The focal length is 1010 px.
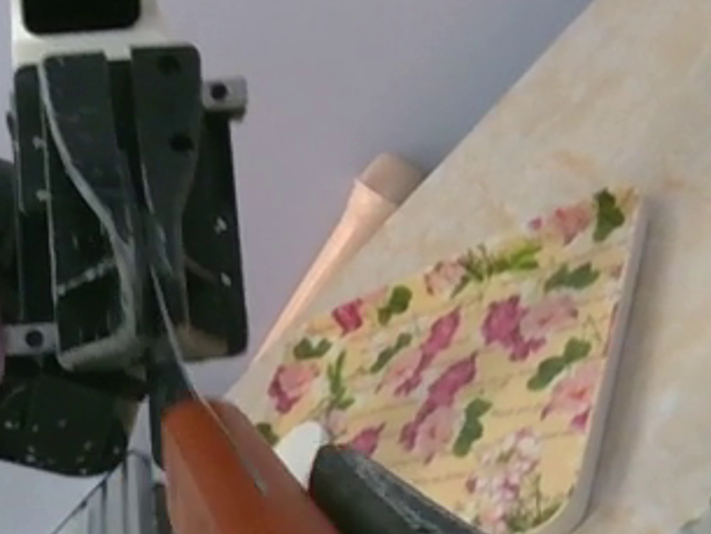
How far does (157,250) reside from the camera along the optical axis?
0.820 ft

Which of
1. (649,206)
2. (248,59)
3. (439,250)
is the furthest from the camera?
(248,59)

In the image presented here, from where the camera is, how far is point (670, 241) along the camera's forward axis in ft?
1.800

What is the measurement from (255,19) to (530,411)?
412mm

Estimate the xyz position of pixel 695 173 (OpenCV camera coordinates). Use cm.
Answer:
(16.7, -4.6, 57.2)

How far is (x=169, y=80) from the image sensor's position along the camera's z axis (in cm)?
31.5

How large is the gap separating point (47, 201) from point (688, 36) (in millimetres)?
467

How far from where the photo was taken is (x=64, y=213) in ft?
0.999

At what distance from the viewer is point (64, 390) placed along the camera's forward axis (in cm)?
40.4

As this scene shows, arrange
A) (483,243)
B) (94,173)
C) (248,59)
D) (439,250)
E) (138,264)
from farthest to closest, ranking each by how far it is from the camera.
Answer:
(248,59)
(439,250)
(483,243)
(94,173)
(138,264)

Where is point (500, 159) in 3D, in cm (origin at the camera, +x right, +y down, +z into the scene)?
(9.3, -7.3, 74.2)

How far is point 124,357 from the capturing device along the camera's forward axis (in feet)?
0.894

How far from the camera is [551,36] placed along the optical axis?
86.3 cm

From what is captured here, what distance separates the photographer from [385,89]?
84.6cm

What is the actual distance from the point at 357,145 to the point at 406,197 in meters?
0.059

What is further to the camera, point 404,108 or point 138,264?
point 404,108

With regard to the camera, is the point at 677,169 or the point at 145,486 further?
the point at 145,486

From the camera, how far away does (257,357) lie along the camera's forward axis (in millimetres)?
896

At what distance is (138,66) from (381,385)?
0.375 meters

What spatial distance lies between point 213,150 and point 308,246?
53.9 cm

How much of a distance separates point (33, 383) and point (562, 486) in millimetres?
243

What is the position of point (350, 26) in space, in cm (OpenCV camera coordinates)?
(-0.8, -18.7, 82.2)
